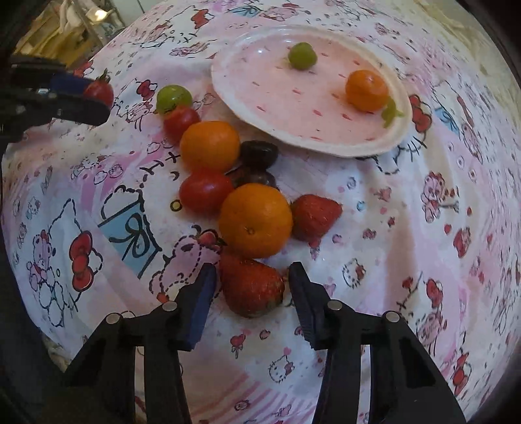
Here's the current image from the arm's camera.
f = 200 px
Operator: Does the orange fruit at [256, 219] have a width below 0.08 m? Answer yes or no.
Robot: yes
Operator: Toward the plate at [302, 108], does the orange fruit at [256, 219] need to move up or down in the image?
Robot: up
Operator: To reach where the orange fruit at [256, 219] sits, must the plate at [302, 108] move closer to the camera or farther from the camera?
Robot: closer
